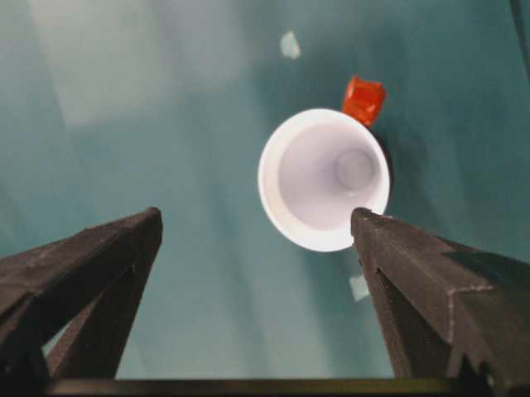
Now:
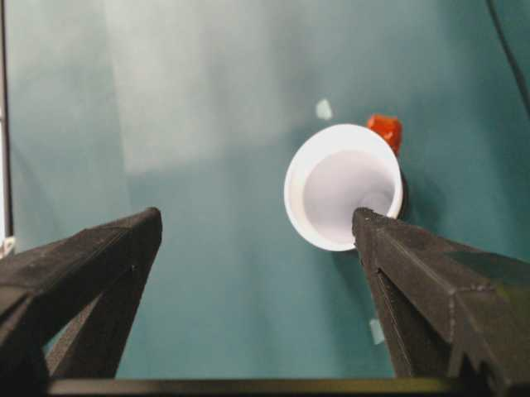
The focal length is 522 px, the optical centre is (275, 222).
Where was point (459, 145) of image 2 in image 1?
[443, 90]
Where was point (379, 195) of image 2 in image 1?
[359, 155]
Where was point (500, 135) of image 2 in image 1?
[489, 76]
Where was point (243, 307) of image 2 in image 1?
[219, 271]
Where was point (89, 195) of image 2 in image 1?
[29, 156]
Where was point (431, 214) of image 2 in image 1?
[412, 169]
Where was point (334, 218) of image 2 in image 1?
[310, 190]
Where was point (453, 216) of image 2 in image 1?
[434, 170]
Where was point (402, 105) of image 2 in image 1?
[380, 40]
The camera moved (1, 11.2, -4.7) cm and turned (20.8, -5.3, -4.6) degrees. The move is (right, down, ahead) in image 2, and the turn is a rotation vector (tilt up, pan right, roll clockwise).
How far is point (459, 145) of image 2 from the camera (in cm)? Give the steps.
In image 1: (443, 90)
Lens distortion: small
With the camera's turn undone = (443, 90) rotated by (-20.8, 5.3, 4.6) degrees = (497, 297)
Disparity in y = 297 - 145 = 152 px
Pixels from centre = 297 - 222 = 75 px
Depth = (focal length * move down - pixels from centre * move ahead) / disparity = (522 * 11.2 - 75 * (-4.7)) / 152 = (5846.4 - (-352.5)) / 152 = 6198.9 / 152 = 40.8 cm
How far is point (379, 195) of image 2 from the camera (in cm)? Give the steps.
In image 1: (359, 155)
Lens distortion: small
With the camera's turn undone = (359, 155) rotated by (-20.8, 5.3, 4.6) degrees = (410, 357)
Disparity in y = 357 - 195 = 162 px
Pixels from centre = 357 - 222 = 135 px
Depth = (focal length * move down - pixels from centre * move ahead) / disparity = (522 * 11.2 - 135 * (-4.7)) / 162 = (5846.4 - (-634.5)) / 162 = 6480.9 / 162 = 40.0 cm
